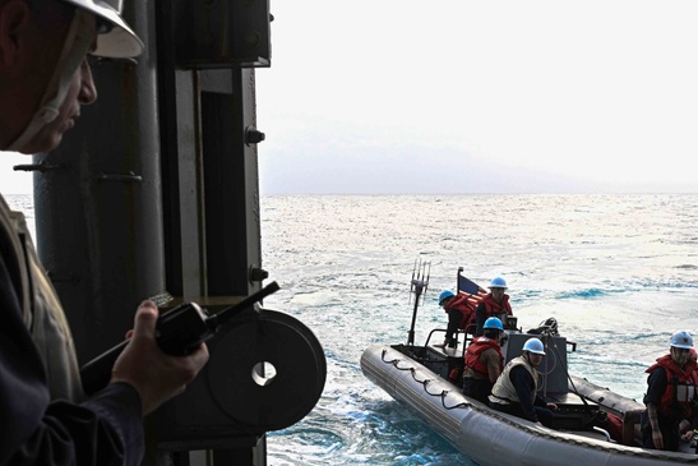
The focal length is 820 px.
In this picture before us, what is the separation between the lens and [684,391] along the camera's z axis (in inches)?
378

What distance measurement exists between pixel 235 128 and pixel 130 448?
186cm

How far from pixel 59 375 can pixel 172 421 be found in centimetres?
99

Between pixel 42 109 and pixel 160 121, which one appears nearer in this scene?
pixel 42 109

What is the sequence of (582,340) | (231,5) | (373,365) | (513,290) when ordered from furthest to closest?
(513,290) → (582,340) → (373,365) → (231,5)

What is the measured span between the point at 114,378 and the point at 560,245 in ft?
211

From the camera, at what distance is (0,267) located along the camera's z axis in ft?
3.35

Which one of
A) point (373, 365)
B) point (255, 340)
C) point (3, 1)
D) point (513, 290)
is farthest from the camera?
point (513, 290)

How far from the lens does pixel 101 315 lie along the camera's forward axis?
7.57 ft

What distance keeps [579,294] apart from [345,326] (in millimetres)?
12263

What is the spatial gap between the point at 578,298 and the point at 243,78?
33.3 meters

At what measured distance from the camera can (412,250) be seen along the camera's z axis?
202 ft

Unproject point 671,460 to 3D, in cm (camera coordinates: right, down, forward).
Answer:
(365, 257, 896)

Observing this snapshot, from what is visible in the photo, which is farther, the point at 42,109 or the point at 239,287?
the point at 239,287

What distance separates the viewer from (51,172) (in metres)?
2.32

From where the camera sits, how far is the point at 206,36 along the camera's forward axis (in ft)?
8.41

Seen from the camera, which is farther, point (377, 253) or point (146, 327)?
point (377, 253)

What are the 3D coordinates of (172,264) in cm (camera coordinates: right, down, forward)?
(-56, 10, 267)

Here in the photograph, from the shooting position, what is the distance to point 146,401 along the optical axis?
128 centimetres

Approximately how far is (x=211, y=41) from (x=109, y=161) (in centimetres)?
53

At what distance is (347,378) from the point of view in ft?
64.9

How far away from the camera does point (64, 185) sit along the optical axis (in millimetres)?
2307

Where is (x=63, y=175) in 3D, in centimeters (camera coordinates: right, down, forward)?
(-79, -16, 231)
